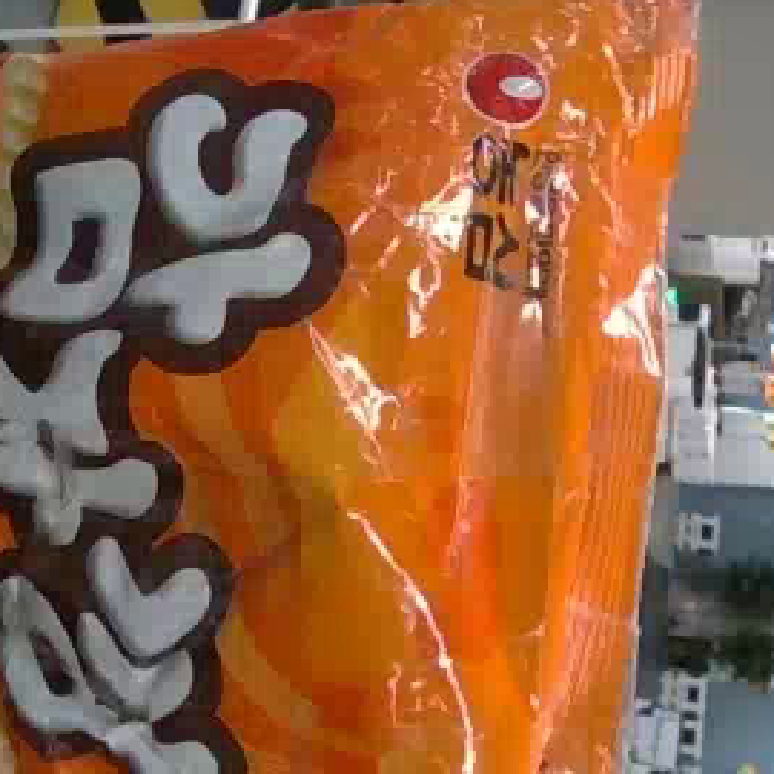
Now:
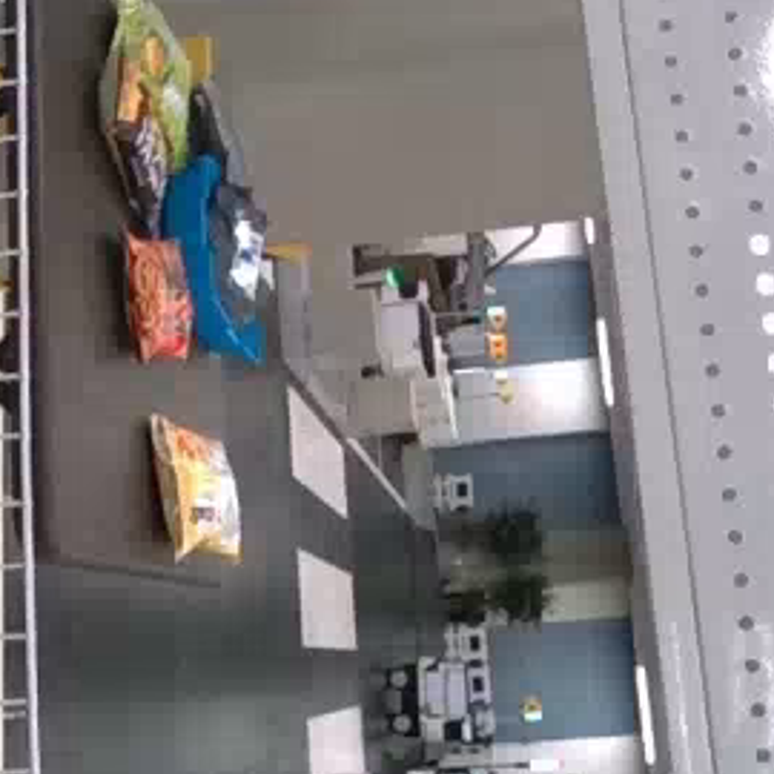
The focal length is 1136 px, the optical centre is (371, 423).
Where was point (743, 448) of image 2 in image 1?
out of view
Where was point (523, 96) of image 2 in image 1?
out of view
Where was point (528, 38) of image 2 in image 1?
out of view
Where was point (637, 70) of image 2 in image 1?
out of view
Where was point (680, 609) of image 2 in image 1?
out of view
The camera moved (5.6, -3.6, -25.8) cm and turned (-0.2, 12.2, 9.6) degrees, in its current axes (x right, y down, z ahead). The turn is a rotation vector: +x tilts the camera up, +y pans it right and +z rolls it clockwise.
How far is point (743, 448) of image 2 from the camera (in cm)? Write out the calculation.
Match in image 1: out of view, so can't triangulate
Depth by eye ≈ 42.7 cm
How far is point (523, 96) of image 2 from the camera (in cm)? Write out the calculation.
Match in image 1: out of view, so can't triangulate
Depth by eye ≈ 193.0 cm
